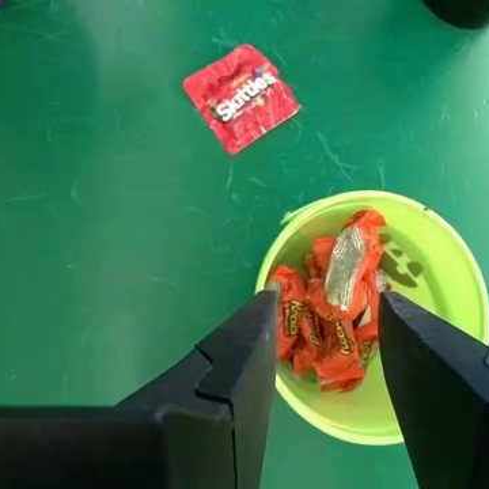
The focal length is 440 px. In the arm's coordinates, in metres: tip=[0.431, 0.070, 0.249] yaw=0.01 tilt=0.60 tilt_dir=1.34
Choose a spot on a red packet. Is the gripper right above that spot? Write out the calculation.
Red packet: at (237, 90)
Going straight down, the gripper lands at: (256, 335)
Offset right in the image ≈ -0.023 m
Offset up in the image ≈ 0.204 m
Image right, in the arm's axes = (cos(yaw), sin(yaw)) = (cos(0.01), sin(0.01)) = (1.000, 0.010)
Image up, in the arm's axes = (-sin(yaw), cos(yaw)) = (-0.010, 1.000)
Move = offset right · image right + offset up · image up = -0.023 · (1.000, 0.010) + 0.204 · (-0.010, 1.000) = (-0.025, 0.204) m
Goal = tip + move = (0.431, 0.070) + (-0.025, 0.204) = (0.406, 0.274) m
Length of the move = √((-0.025)² + 0.204²) = 0.206 m
Lined up (within 0.02 m)? 0.206 ≥ 0.02, so no
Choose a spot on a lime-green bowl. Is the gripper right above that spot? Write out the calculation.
Lime-green bowl: at (436, 276)
Going straight down, the gripper lands at: (256, 335)
Offset right in the image ≈ 0.119 m
Offset up in the image ≈ 0.040 m
Image right, in the arm's axes = (cos(yaw), sin(yaw)) = (cos(0.01), sin(0.01)) = (1.000, 0.010)
Image up, in the arm's axes = (-sin(yaw), cos(yaw)) = (-0.010, 1.000)
Move = offset right · image right + offset up · image up = 0.119 · (1.000, 0.010) + 0.040 · (-0.010, 1.000) = (0.119, 0.041) m
Goal = tip + move = (0.431, 0.070) + (0.119, 0.041) = (0.550, 0.111) m
Length of the move = √(0.119² + 0.041²) = 0.126 m
Lined up (within 0.02 m)? 0.126 ≥ 0.02, so no
